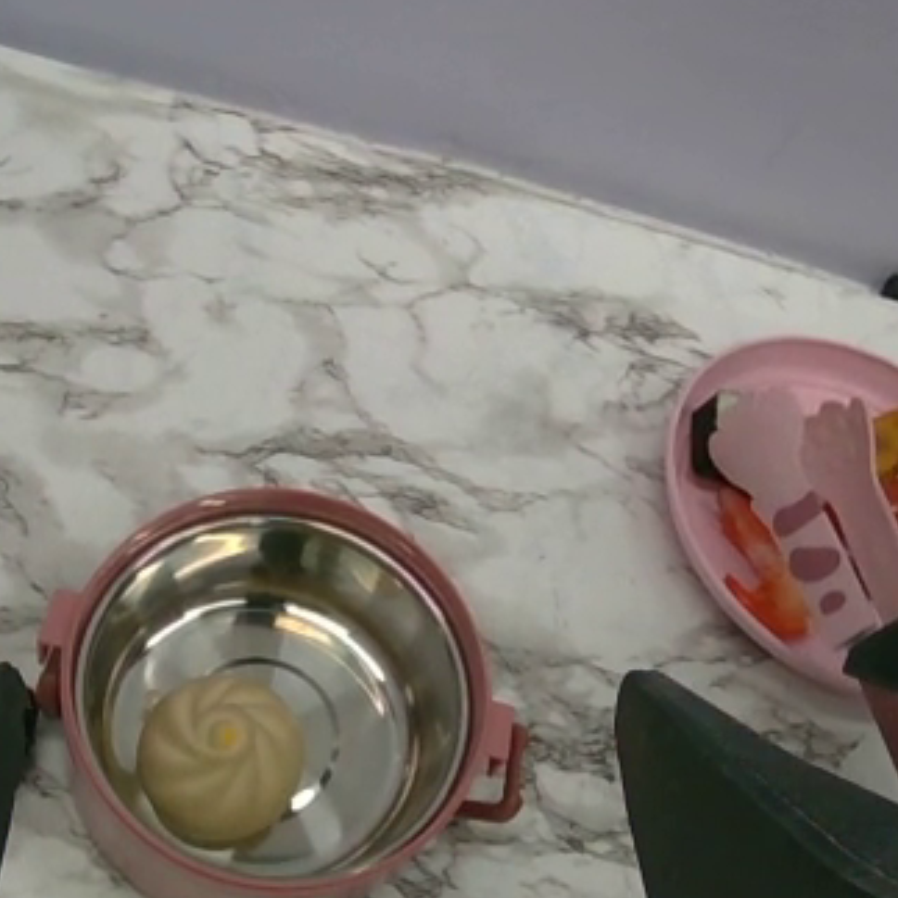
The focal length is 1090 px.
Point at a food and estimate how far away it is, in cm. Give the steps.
Position in the image: (221, 752)
Opposite edges: (203, 842), (236, 679)
Apparent span = √((236 − 203)² + (842 − 679)²) = 166 px
Physical span ≈ 5.7 cm
Depth = focal length × physical span / apparent span = 1090 × 5.7 / 166 = 37.4 cm
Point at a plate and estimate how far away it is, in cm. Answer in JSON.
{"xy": [824, 371], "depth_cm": 56.6}
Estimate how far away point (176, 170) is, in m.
0.555
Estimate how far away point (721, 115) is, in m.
0.563
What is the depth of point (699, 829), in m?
0.115
